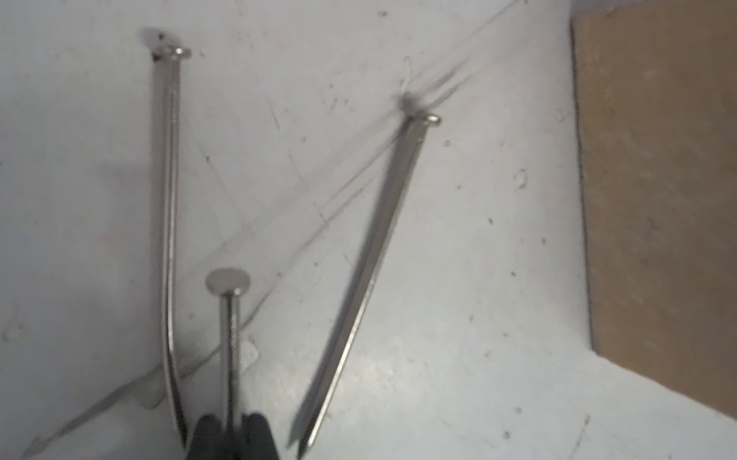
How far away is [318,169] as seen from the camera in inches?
3.95

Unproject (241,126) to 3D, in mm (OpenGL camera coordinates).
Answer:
(-25, 19, -91)

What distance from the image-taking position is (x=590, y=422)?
14.9cm

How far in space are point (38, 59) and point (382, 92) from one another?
0.228 feet

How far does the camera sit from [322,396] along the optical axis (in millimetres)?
109

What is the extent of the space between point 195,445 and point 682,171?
0.107 m

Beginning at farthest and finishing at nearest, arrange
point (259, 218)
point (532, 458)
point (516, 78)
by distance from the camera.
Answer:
point (532, 458) → point (516, 78) → point (259, 218)

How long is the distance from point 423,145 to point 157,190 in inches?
2.34

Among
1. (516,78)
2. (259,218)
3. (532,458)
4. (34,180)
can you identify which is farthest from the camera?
(532,458)

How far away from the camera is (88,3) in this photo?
2.86 inches

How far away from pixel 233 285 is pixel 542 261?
78 millimetres

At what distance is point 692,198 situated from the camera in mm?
114

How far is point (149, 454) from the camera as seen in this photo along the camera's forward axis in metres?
0.092

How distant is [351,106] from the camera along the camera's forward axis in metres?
0.102

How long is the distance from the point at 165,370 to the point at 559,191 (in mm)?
101

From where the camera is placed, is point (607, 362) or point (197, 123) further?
point (607, 362)

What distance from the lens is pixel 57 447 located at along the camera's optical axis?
0.273 feet

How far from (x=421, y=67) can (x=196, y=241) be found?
6.0cm

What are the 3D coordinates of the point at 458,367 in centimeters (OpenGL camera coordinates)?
(1.9, -3.0, -12.6)

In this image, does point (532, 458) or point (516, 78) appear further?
point (532, 458)

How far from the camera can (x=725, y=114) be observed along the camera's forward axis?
0.105 m

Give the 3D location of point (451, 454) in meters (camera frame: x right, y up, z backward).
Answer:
(0.017, -0.049, -0.129)

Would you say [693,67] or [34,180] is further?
[693,67]
